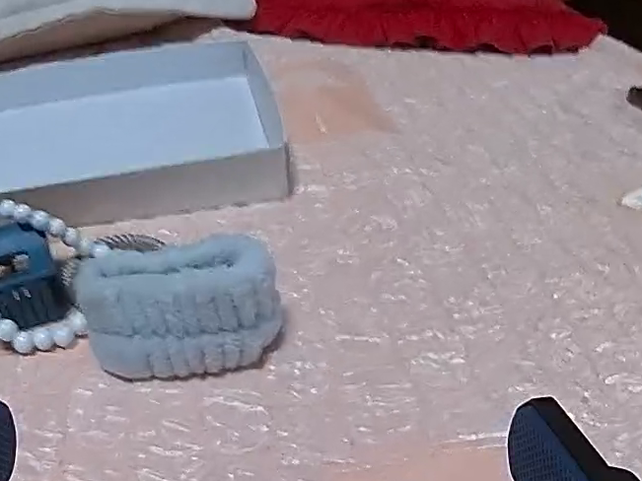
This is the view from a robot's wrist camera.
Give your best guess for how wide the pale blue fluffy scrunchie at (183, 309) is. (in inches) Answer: About 2.0 inches, judging by the image.
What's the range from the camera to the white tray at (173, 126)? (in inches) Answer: About 17.1 inches.
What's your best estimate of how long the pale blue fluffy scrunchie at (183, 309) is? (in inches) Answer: Best guess, 3.0 inches.
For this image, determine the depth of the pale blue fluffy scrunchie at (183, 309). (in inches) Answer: Depth: 8.8 inches.
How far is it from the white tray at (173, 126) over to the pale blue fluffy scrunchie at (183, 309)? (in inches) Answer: Around 9.3 inches.
